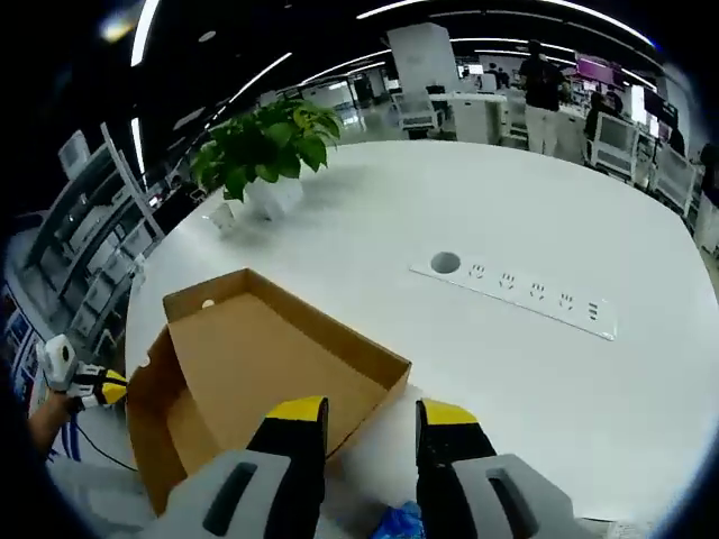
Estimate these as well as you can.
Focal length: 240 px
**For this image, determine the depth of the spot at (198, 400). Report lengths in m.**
0.155 m

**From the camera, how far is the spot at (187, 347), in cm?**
21.2 cm

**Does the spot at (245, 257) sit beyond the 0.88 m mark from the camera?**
no

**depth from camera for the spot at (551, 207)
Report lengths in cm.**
33.6 cm

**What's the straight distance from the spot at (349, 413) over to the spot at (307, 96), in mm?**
6572 mm

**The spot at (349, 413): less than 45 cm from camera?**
yes

